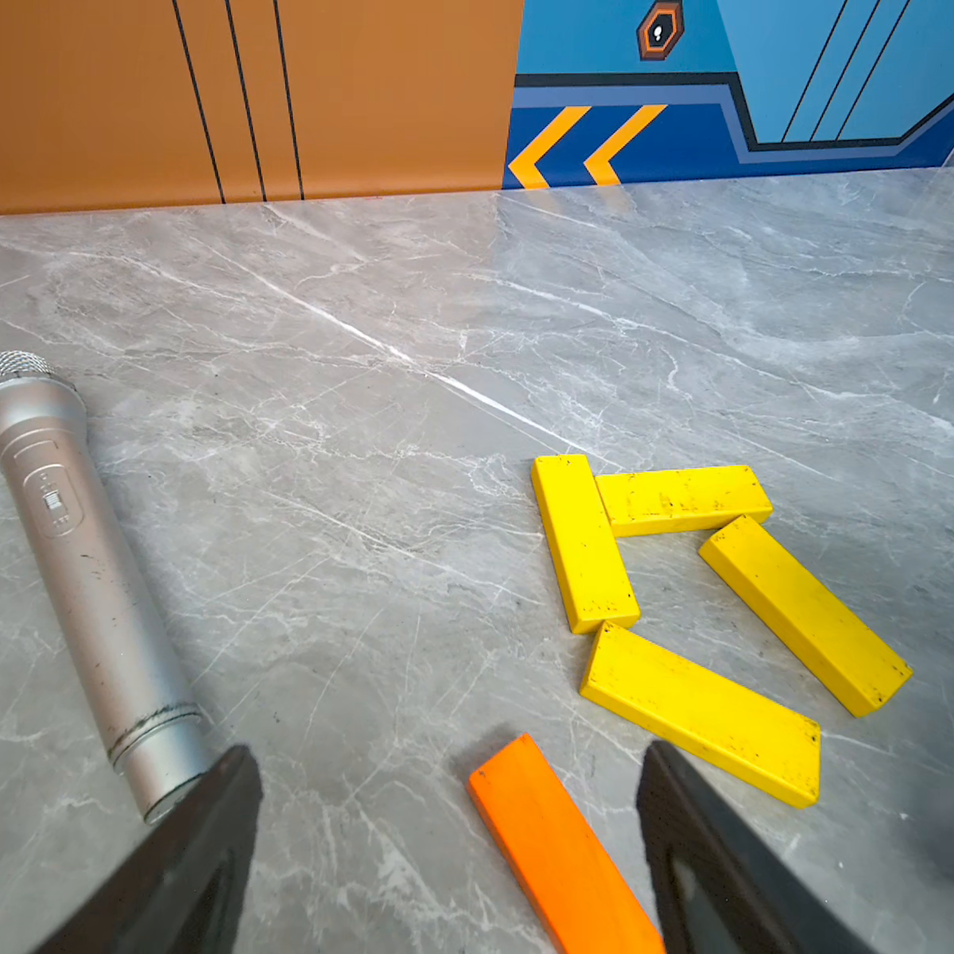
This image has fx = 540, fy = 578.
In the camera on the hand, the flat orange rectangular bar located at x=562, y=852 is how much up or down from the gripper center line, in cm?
Down: 11.2cm.
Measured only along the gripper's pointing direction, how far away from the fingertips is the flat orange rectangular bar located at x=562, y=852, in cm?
4.9cm.
